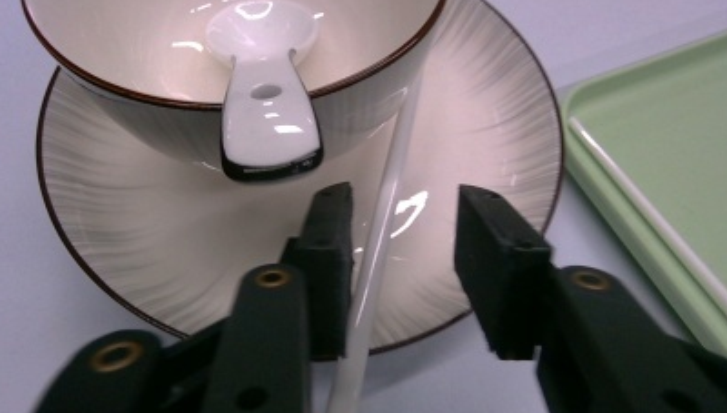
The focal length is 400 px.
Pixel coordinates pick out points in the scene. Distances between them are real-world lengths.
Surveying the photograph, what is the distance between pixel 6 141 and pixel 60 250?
62mm

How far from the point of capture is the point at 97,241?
12.1 cm

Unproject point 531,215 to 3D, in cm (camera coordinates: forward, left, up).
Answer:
(13.2, -5.7, -0.3)

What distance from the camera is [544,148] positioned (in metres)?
0.147

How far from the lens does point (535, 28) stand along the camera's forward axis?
0.214 m

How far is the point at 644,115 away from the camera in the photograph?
19.0 cm

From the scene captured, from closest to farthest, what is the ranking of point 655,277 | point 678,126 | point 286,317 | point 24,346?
point 286,317
point 24,346
point 655,277
point 678,126

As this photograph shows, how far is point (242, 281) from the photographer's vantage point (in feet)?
0.228

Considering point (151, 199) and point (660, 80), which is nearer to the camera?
point (151, 199)

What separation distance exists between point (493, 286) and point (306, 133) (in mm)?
46

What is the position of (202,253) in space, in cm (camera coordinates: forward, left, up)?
(14.1, 5.7, -1.7)

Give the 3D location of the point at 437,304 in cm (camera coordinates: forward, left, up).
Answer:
(12.3, -2.3, -3.1)

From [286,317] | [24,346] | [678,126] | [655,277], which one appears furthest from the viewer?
[678,126]

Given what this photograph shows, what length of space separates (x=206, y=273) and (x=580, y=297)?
11.5 cm

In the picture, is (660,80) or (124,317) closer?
(124,317)

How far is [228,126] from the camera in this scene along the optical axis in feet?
0.233

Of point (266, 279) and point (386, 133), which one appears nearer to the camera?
point (266, 279)

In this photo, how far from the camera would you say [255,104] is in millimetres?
75

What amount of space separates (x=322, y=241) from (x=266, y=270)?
0.039ft

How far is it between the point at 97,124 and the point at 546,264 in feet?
0.517

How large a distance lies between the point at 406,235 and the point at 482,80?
79 millimetres

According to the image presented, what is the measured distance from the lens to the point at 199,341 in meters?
0.064

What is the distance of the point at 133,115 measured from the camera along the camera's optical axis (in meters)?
0.094
